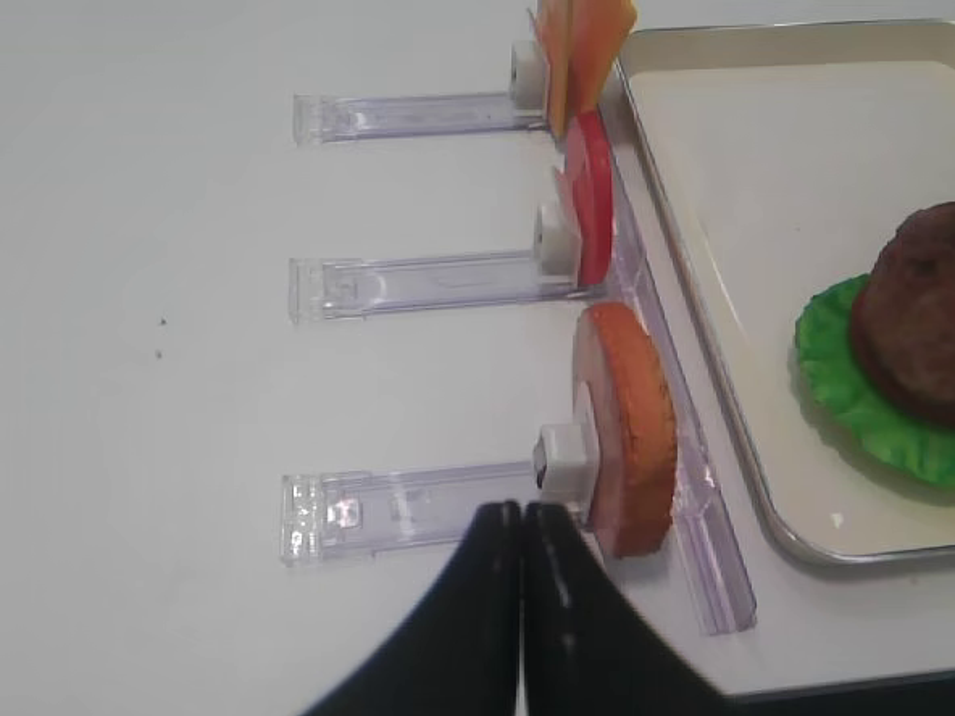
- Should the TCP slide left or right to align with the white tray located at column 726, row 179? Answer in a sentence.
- Horizontally, the white tray located at column 726, row 179 is offset from the gripper to the right.
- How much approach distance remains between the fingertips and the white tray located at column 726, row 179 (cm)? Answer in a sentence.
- The forward offset of the white tray located at column 726, row 179 from the gripper's fingertips along the approach axis is 33.6cm.
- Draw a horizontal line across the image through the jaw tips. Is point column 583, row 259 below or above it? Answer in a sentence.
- In the image, point column 583, row 259 is above the jaw tips.
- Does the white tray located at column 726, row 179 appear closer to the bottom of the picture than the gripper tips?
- No.
